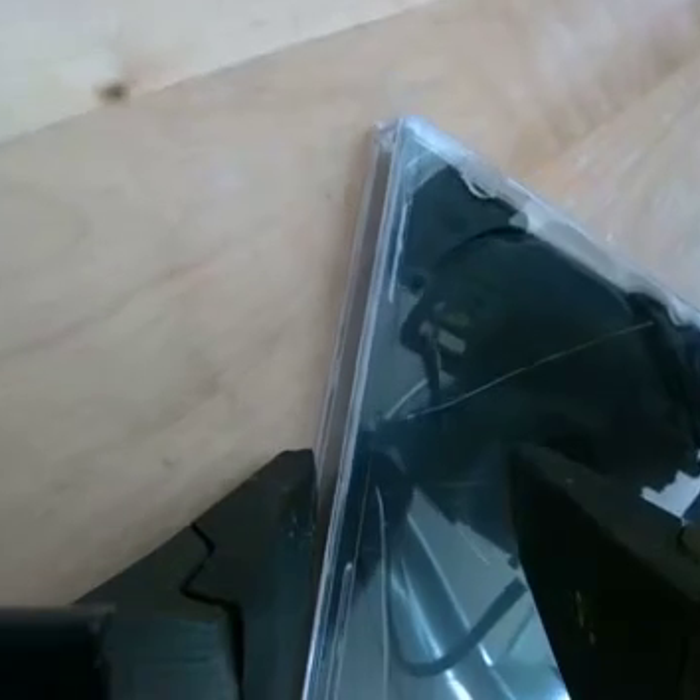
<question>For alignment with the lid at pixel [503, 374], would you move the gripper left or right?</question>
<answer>right</answer>
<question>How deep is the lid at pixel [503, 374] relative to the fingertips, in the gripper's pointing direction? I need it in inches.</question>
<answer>about 0.9 inches</answer>
